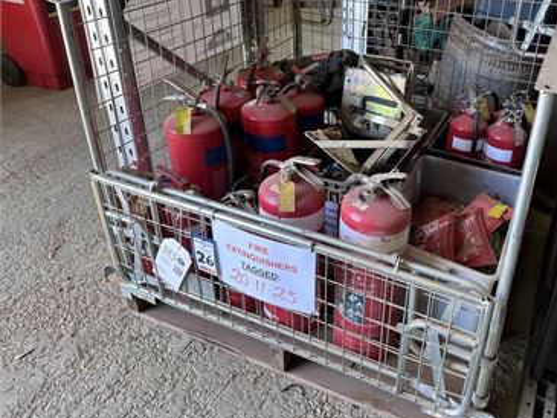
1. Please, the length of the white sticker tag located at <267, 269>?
~28 cm
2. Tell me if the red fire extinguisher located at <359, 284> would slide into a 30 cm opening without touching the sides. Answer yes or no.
yes
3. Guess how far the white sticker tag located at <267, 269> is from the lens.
~160 cm
